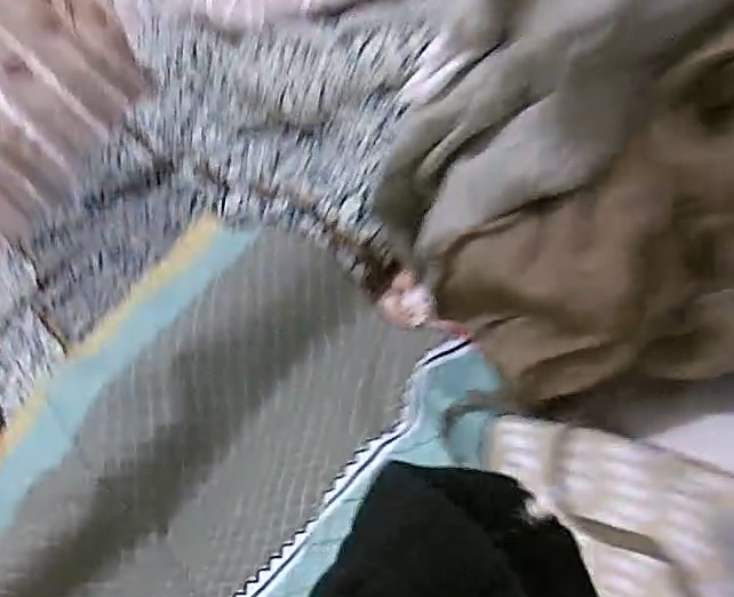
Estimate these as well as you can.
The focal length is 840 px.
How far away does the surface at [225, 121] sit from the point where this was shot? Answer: About 960 mm.
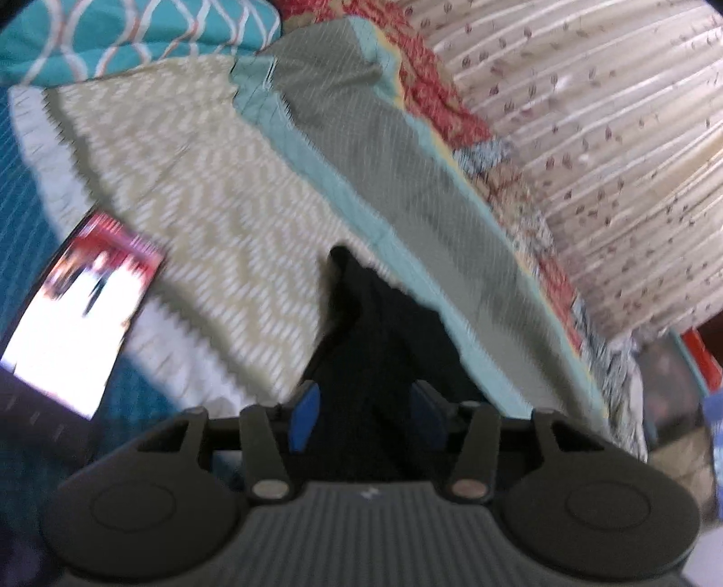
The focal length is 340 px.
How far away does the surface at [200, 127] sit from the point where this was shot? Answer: About 293 mm.
